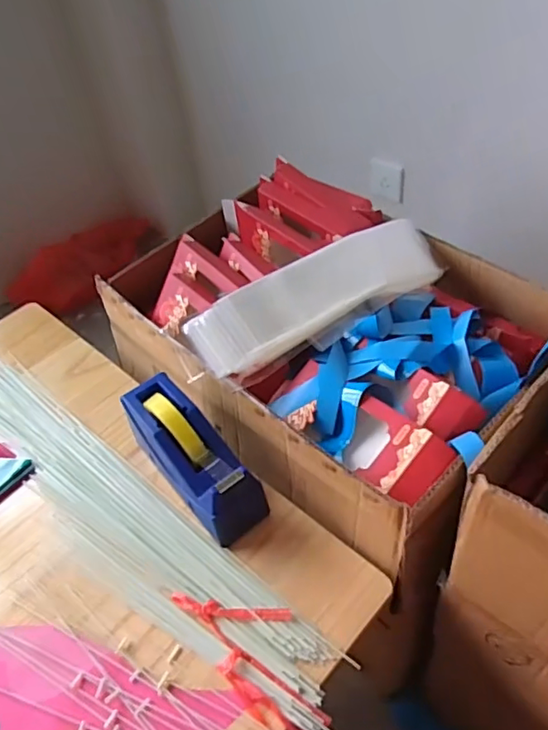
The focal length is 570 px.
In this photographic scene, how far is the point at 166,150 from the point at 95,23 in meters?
0.378

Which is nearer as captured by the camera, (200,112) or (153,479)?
(153,479)

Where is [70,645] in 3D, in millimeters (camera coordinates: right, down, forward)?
(-206, 283, 572)

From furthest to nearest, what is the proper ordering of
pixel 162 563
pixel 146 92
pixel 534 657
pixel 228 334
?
pixel 146 92, pixel 228 334, pixel 162 563, pixel 534 657

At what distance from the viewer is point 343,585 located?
0.586 metres

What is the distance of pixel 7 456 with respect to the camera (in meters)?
0.748

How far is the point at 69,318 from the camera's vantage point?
5.617 ft

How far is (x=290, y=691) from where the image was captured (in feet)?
1.715

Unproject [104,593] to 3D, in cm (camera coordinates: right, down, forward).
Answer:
(-18.1, 24.4, 60.5)

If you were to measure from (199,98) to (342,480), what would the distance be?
1429 mm

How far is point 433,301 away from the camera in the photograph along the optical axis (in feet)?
2.559

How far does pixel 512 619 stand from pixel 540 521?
0.169 metres

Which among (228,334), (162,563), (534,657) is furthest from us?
(228,334)

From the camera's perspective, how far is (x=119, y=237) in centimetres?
178.1

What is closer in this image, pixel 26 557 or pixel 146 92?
pixel 26 557

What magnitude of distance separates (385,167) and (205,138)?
0.657m

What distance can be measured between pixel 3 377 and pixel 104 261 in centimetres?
96.7

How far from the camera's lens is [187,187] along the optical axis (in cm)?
183.7

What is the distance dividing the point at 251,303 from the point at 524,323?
371mm

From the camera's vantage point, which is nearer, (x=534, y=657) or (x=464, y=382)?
(x=534, y=657)

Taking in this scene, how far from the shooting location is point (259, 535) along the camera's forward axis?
2.089 ft

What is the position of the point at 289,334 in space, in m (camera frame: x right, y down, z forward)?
(0.018, -0.036, 0.672)

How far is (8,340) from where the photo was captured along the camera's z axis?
0.914m
